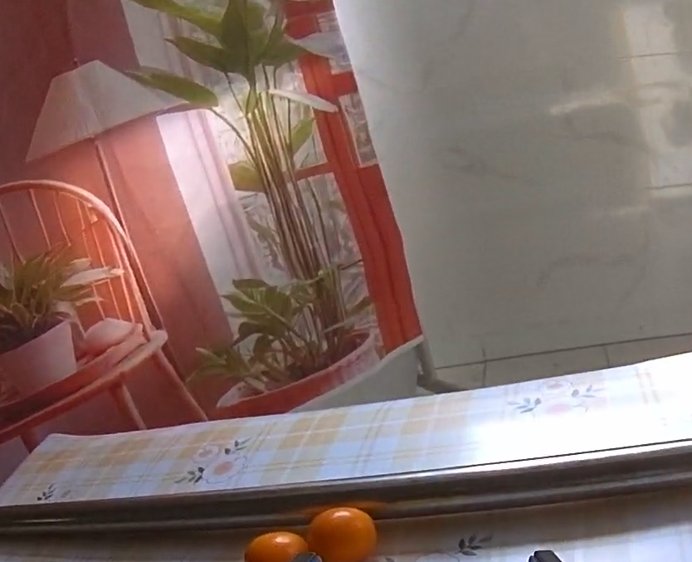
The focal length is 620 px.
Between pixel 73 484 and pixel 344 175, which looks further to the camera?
pixel 344 175

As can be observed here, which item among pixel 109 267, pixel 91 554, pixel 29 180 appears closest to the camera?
pixel 91 554

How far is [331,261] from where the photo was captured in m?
1.170

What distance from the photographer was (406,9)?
4.119 ft

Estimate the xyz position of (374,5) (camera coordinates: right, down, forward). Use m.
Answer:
(0.045, -0.610, 1.268)

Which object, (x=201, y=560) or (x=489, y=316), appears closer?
(x=201, y=560)

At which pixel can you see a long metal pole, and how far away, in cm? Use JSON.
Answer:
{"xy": [535, 473], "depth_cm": 32.0}

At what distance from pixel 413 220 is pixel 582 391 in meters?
1.004

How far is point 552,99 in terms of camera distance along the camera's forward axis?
1.253 meters

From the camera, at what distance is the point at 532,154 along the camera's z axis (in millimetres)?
1307

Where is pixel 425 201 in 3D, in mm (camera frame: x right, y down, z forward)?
(174, -182, 1392)

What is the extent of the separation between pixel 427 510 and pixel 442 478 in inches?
0.85

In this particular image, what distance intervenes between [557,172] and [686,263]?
0.376 meters

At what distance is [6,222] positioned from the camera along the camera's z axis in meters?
0.879

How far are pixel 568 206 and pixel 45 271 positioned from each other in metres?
1.064

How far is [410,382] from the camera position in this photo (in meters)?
1.314

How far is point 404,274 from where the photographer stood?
4.099ft

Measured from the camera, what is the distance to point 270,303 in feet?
3.690
